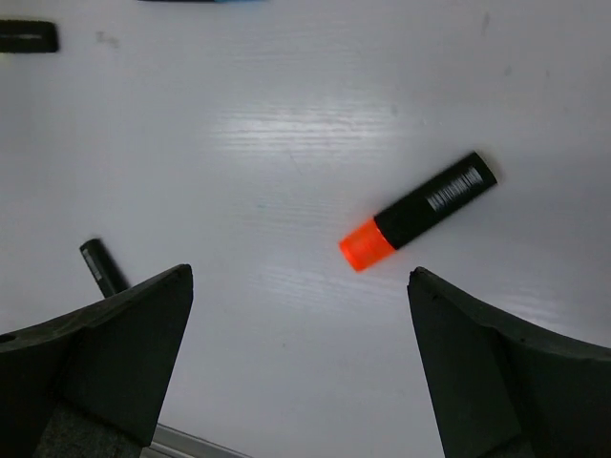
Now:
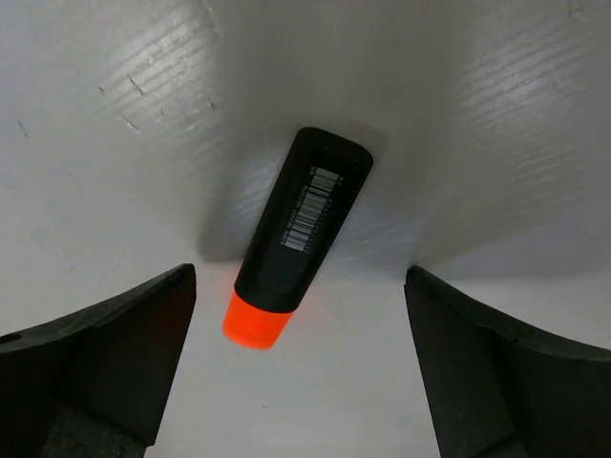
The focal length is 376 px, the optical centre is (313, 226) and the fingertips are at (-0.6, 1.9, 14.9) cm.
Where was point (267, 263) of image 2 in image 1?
[410, 206]
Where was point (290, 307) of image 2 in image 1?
[398, 244]
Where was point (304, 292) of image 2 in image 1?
[410, 239]
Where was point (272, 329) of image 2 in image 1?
[373, 256]
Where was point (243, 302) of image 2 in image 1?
[374, 223]
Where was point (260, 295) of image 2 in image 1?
[386, 224]
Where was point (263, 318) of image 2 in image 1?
[376, 241]
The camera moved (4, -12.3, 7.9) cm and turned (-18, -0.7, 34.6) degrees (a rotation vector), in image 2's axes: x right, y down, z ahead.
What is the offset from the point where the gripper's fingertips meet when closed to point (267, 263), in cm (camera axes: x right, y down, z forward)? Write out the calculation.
In image 1: (410, 206)
Lens distortion: small
Corrected for the turn = (410, 206) rotated by (18, 0.7, -34.6) degrees = (356, 28)
Shift in y = 28 − 263 = -235 px
Pixels from centre = 28 − 226 = -198 px
Depth = (focal length × move down − pixels from centre × move ahead) ÷ shift = (376 × (-12.3) − (-198) × 7.9) ÷ (-235) = (-4624.8 − (-1564.2)) ÷ (-235) = -3060.6 ÷ (-235) = 13.0 cm
Right of the camera = (x − centre x) × depth ÷ focal length = (267 − 313) × 13.0 ÷ 376 = -1.6 cm
Down from the camera = (y − centre y) × depth ÷ focal length = (263 − 226) × 13.0 ÷ 376 = 1.3 cm
From the fingertips = (right, down, depth) − fingertips = (-1.6, 1.3, 13.0) − (-0.6, 1.9, 14.9) = (-1.0, -0.6, -1.9) cm
Between the fingers? no
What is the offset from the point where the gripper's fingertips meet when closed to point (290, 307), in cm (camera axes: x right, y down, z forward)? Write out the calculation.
In image 1: (398, 244)
Lens distortion: small
Corrected for the turn = (398, 244) rotated by (18, 0.7, -34.6) degrees = (366, 73)
Shift in y = 73 − 307 = -234 px
Pixels from centre = 73 − 226 = -153 px
Depth = (focal length × move down − pixels from centre × move ahead) ÷ shift = (376 × (-12.3) − (-153) × 7.9) ÷ (-234) = (-4624.8 − (-1208.7)) ÷ (-234) = -3416.1 ÷ (-234) = 14.6 cm
Right of the camera = (x − centre x) × depth ÷ focal length = (290 − 313) × 14.6 ÷ 376 = -0.9 cm
Down from the camera = (y − centre y) × depth ÷ focal length = (307 − 226) × 14.6 ÷ 376 = 3.1 cm
From the fingertips = (right, down, depth) − fingertips = (-0.9, 3.1, 14.6) − (-0.6, 1.9, 14.9) = (-0.3, 1.2, -0.3) cm
Between the fingers? yes
